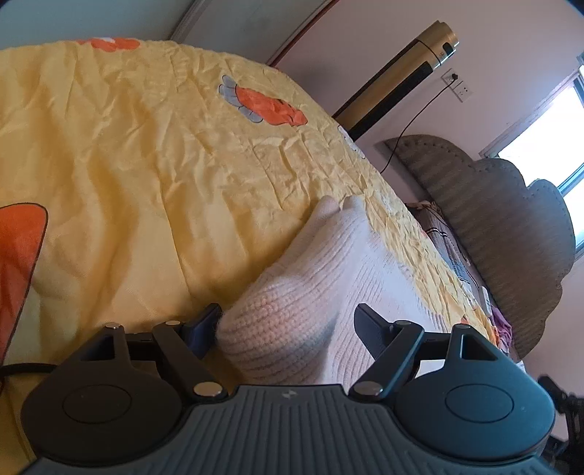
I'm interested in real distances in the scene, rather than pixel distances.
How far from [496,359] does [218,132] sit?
271 millimetres

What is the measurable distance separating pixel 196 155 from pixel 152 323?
5.61 inches

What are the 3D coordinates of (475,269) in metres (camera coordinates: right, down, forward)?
(1.107, 0.157, 1.346)

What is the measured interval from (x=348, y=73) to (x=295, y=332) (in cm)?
139.8

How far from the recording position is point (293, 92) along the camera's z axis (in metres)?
0.541

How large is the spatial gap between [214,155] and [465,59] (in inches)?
56.12

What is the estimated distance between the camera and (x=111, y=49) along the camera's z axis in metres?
0.192

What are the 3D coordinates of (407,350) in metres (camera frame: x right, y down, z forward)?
(0.038, 0.034, 0.077)

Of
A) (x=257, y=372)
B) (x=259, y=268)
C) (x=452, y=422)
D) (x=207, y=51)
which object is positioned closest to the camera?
(x=452, y=422)

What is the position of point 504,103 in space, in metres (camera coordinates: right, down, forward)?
(1.110, -0.721, 0.937)

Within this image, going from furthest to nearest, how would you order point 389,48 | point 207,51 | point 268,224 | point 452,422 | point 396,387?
point 389,48 → point 207,51 → point 268,224 → point 396,387 → point 452,422

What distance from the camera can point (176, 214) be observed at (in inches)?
6.36

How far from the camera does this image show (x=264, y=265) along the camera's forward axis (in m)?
0.191

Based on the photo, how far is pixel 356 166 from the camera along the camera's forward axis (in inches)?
20.59

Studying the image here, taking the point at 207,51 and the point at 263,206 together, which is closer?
the point at 263,206

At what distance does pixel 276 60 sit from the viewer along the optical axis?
47.74 inches

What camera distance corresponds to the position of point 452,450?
3.5 cm

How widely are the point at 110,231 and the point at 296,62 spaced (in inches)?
56.98

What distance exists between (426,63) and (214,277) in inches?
37.10

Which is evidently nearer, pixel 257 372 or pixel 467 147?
pixel 257 372

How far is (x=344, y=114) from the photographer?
0.865 meters

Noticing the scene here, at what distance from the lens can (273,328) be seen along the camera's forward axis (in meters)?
0.116

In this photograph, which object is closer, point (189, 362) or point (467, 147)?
point (189, 362)
